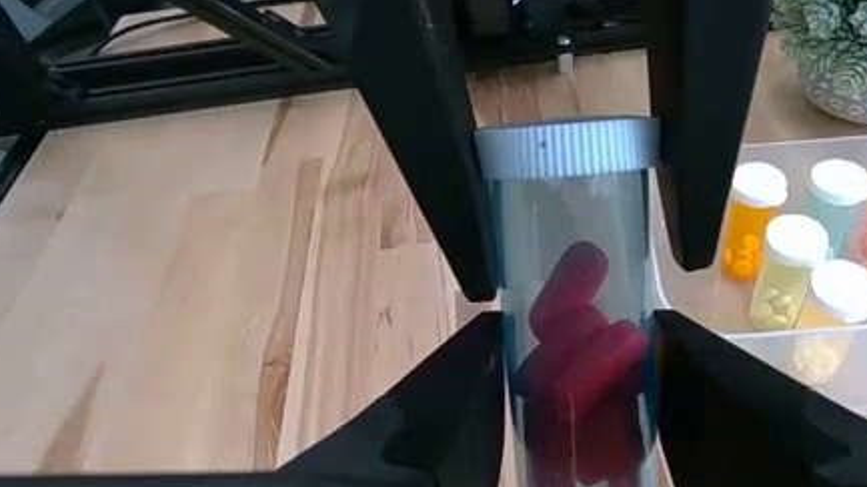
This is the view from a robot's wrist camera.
If the pale blue-white ribbed cap at (573, 147) were nudged slightly to the left from the camera's view, would the pale blue-white ribbed cap at (573, 147) and the white round cap at (843, 283) end up further apart or closer together?
Further apart.
Moving sideways, through which edge could the pale blue-white ribbed cap at (573, 147) leave the frame only after the longer trip: right or left?
Left.
First claim: the white round cap at (843, 283) is not nearer the camera than the pale blue-white ribbed cap at (573, 147). Second claim: the pale blue-white ribbed cap at (573, 147) is not nearer the camera than the white round cap at (843, 283). Which is accurate, the second claim or the first claim?
The first claim.
Suppose a laser rangefinder on the camera measures both. Which reflection returns sooner, the pale blue-white ribbed cap at (573, 147) or the white round cap at (843, 283)?
The pale blue-white ribbed cap.
